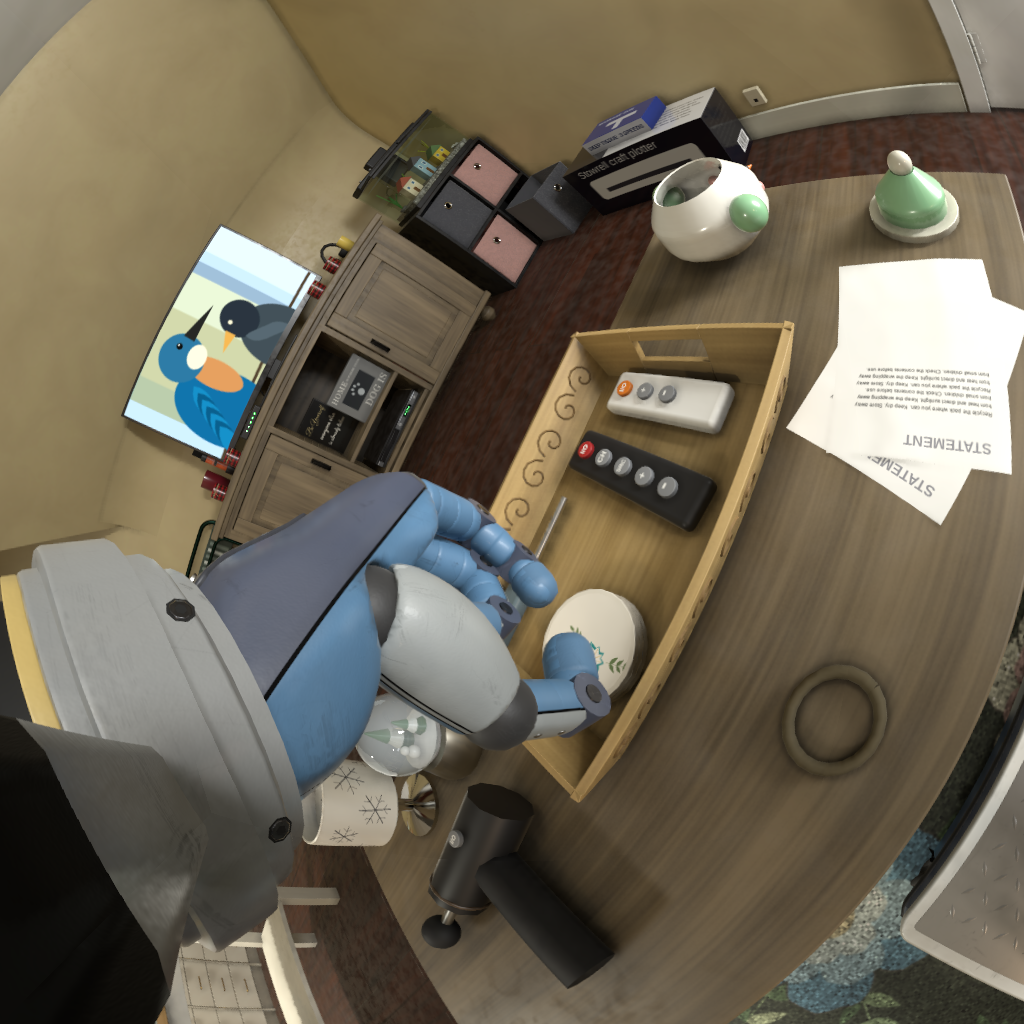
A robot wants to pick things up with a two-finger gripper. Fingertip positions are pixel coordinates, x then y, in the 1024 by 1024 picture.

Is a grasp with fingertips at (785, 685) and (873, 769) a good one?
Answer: Yes

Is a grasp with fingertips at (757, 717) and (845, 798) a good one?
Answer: No

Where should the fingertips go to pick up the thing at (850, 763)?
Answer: [[815, 653], [849, 790]]

